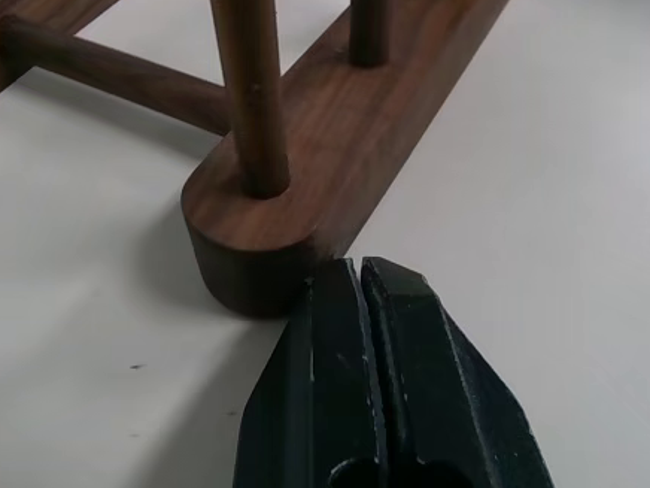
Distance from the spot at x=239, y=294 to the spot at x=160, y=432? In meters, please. ~0.024 m
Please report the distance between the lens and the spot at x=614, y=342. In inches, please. ~3.9 in
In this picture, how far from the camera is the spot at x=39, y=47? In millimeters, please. ~132 mm
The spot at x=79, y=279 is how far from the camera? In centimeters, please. ~10.6 cm
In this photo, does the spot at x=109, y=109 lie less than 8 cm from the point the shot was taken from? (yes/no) no
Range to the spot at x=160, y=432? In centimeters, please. ~9.0 cm
